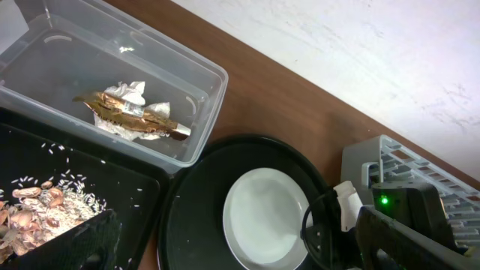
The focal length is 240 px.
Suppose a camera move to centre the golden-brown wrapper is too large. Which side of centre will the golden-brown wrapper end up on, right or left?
right
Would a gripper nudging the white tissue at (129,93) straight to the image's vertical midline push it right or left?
right
